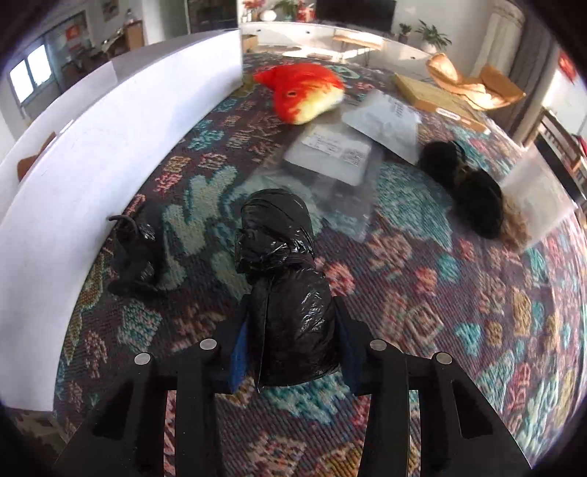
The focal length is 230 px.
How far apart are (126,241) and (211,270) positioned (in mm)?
61

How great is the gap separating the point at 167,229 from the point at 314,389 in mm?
153

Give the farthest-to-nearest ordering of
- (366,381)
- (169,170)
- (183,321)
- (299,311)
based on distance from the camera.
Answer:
(169,170) → (183,321) → (299,311) → (366,381)

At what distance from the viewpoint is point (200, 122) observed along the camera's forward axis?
23.1 centimetres

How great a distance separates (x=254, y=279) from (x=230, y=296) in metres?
0.029

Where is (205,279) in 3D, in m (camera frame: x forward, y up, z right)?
(0.141, -0.024, -0.056)

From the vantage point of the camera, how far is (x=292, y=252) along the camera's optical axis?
4.54 inches

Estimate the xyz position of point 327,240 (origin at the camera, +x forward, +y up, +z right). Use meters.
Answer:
(0.158, 0.002, 0.026)

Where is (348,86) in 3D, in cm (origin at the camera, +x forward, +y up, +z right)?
(30.1, 26.0, 9.7)

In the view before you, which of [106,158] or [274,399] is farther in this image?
[106,158]

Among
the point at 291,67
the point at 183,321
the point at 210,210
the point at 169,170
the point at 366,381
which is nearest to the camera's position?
the point at 366,381

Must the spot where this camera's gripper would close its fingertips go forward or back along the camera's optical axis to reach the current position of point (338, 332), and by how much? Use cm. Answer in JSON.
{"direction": "back", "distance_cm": 3.4}

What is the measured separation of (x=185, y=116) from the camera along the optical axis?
207 mm

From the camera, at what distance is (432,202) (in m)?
0.180

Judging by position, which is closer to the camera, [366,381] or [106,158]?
[366,381]

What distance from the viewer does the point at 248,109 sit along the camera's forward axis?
0.244 metres

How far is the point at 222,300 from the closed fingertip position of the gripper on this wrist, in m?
0.044

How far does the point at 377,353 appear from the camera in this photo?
70mm

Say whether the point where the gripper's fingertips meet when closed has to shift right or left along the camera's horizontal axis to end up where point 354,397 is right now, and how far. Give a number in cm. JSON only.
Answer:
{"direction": "right", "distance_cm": 3.7}

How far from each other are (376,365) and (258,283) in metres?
0.070

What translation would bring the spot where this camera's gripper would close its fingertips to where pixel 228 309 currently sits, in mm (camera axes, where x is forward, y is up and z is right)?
(3, -4, -39)

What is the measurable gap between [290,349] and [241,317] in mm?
26

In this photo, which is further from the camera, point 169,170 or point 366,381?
point 169,170

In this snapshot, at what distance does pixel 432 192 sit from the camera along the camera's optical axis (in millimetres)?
186

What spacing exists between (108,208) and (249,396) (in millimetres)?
184

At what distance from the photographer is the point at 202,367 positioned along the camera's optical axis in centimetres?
6.4

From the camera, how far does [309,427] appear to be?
3.87 inches
